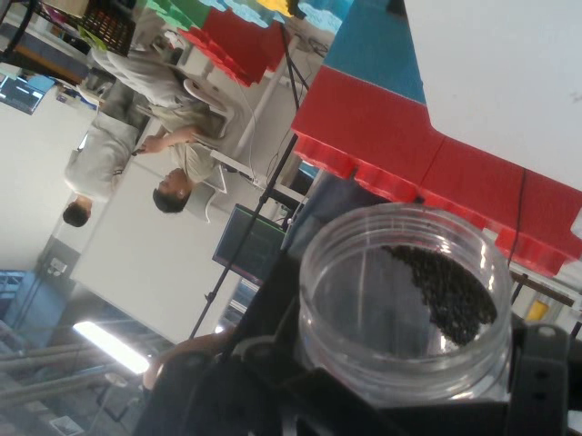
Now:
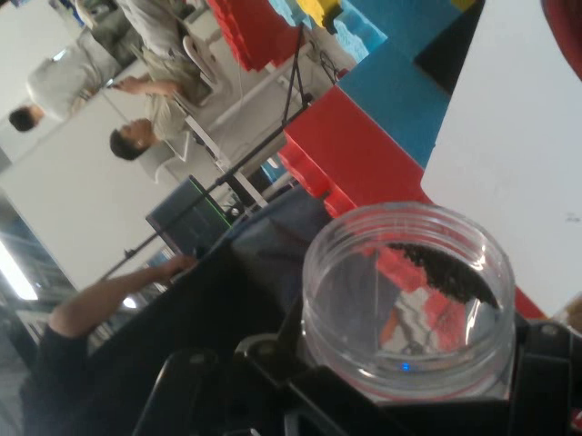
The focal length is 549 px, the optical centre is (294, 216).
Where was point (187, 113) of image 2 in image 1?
[211, 148]
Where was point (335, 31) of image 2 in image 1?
[303, 14]
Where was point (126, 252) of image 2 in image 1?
[207, 297]
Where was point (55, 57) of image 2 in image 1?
[81, 146]
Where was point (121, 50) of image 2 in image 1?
[134, 116]
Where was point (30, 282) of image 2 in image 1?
[142, 355]
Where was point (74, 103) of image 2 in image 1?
[112, 180]
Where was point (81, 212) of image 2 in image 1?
[155, 275]
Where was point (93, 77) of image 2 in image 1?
[120, 150]
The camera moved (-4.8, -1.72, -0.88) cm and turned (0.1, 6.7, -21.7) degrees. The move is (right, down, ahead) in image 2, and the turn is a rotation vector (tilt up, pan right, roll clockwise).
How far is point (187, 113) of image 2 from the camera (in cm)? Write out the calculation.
Match in image 1: (211, 148)
Lens distortion: small
With the camera's turn undone = (211, 148) rotated by (-0.1, -6.7, 21.7) degrees = (177, 109)
Parallax in x = 177 - 187 = -10 px
Pixels from centre = 177 - 294 = -117 px
Depth = (focal length · move right - pixels from centre · move ahead) / parallax = (549 · (-4.8) - (-117) · (-0.88)) / (-10) = (-2635.2 - 102.96) / (-10) = -2738.16 / (-10) = 273.8 cm
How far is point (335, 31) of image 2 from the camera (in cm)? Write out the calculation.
Match in image 1: (303, 14)
Lens distortion: small
With the camera's turn undone = (303, 14) rotated by (-0.1, -6.7, 21.7) degrees = (314, 21)
Parallax in x = 314 - 335 = -21 px
Pixels from centre = 314 - 294 = 20 px
Depth = (focal length · move right - pixels from centre · move ahead) / parallax = (549 · (-4.8) - 20 · (-0.88)) / (-21) = (-2635.2 - (-17.6)) / (-21) = -2617.6 / (-21) = 124.6 cm
